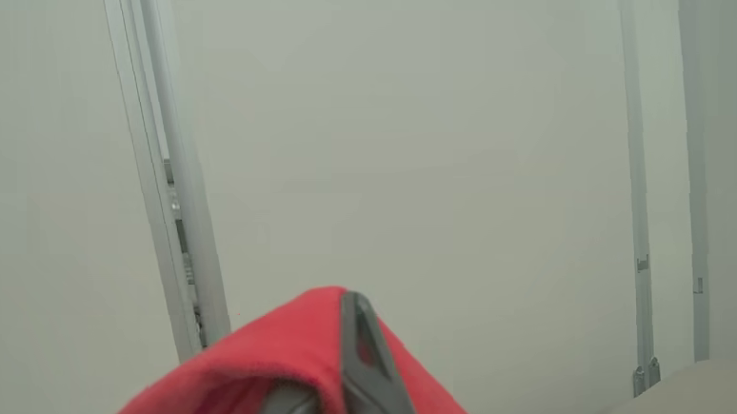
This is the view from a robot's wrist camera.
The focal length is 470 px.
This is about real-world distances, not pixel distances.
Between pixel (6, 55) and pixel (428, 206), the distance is 577 mm.
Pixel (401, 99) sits 737 mm from the camera.
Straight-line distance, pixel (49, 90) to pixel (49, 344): 282 mm.
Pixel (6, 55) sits 479 mm from the camera.
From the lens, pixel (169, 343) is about 555 mm away.
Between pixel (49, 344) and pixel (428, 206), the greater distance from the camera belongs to pixel (428, 206).
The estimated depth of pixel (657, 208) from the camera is 1070 mm.
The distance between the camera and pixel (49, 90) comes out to 499 mm.
